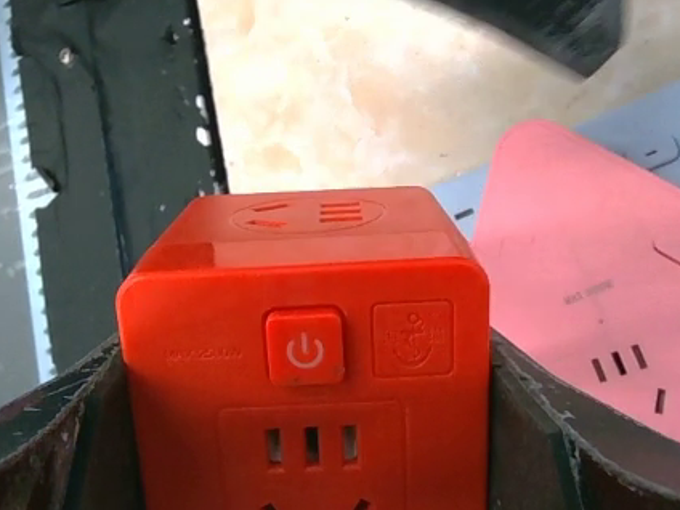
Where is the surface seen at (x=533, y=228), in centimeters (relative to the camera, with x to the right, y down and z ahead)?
(6.5, -0.9, 23.2)

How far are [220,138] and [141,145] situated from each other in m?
0.04

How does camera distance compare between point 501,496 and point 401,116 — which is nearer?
point 501,496

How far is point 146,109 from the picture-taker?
36.6cm

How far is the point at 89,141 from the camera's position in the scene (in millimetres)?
374

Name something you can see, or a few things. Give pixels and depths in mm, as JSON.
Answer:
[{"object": "red socket cube", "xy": [303, 379], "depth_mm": 109}]

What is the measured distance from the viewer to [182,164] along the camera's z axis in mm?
356

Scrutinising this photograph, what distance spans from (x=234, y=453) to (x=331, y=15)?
264 mm

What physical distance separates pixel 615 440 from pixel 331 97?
26.5cm

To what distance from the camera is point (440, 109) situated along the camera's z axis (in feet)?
1.01

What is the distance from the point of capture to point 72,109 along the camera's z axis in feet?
1.25

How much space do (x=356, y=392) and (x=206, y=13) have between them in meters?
0.30

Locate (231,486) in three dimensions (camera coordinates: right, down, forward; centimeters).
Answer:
(-1.8, 3.8, 11.5)

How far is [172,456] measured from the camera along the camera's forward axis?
0.371 ft

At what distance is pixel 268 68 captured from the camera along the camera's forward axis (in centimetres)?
34.3

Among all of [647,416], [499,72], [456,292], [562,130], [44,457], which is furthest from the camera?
[499,72]

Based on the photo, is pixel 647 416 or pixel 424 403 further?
pixel 647 416

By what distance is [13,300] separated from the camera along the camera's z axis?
0.39 meters
